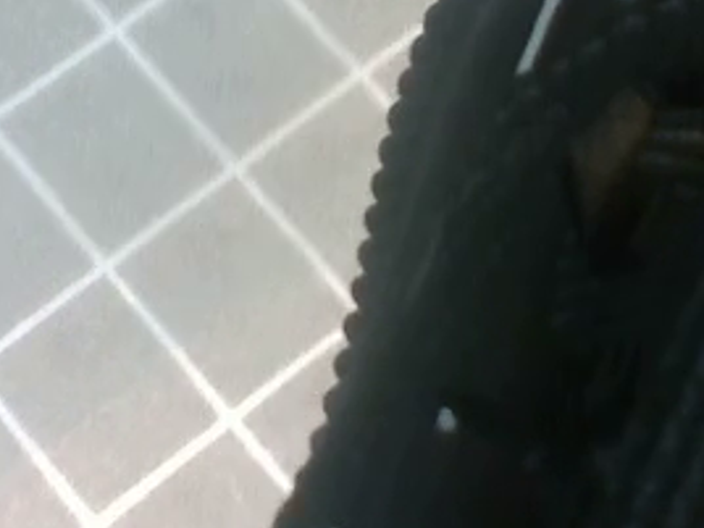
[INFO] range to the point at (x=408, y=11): 39.2 centimeters
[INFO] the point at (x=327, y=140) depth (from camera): 38.2 centimeters
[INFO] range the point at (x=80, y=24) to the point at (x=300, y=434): 11.7 centimeters
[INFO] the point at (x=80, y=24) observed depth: 39.1 centimeters
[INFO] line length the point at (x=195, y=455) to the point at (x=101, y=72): 9.8 centimeters
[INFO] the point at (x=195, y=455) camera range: 36.0 centimeters
